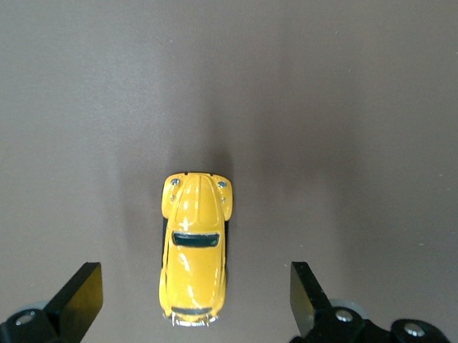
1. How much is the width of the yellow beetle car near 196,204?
41 mm
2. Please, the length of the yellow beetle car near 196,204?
102 mm
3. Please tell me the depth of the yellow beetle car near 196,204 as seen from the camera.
203 mm
